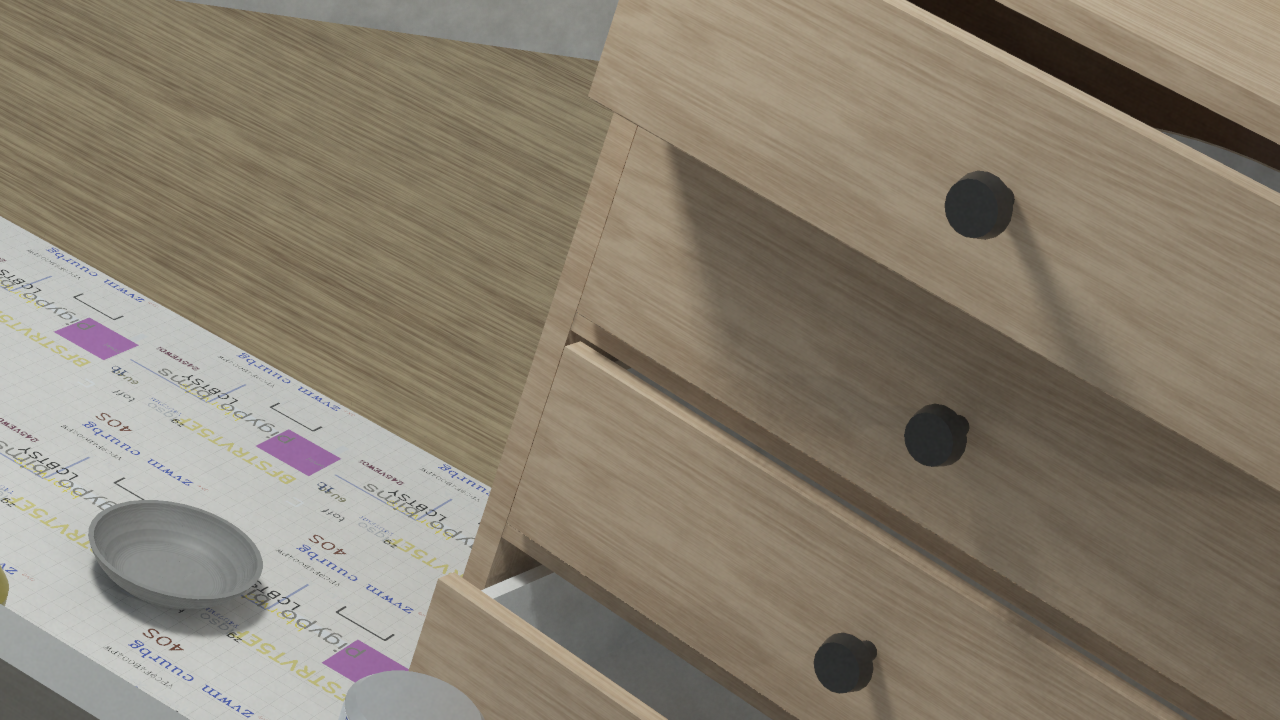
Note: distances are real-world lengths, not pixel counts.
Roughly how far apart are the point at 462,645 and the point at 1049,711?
296mm

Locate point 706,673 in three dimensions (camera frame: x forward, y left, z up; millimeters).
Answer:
(1310, -32, -151)

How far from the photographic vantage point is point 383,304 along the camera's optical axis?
3.378m

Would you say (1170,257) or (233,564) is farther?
(233,564)

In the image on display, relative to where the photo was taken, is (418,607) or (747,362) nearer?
(747,362)

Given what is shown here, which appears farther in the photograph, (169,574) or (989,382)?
(169,574)

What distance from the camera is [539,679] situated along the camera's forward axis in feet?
4.249

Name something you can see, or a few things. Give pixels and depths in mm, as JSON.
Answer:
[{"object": "bowl", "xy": [174, 554], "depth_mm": 1482}]

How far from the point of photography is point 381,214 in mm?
3616

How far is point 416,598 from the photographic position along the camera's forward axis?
152.6 cm

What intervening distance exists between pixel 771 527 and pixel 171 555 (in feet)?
1.274

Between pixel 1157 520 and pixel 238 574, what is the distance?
54.7 cm

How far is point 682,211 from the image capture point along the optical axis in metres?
1.251

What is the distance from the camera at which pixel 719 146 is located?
117.2 centimetres

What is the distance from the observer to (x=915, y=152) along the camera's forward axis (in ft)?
3.667

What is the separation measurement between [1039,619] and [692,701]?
331mm

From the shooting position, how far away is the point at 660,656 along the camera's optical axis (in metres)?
1.517

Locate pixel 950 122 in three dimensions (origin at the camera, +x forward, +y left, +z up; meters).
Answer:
(1.106, -0.127, 0.097)
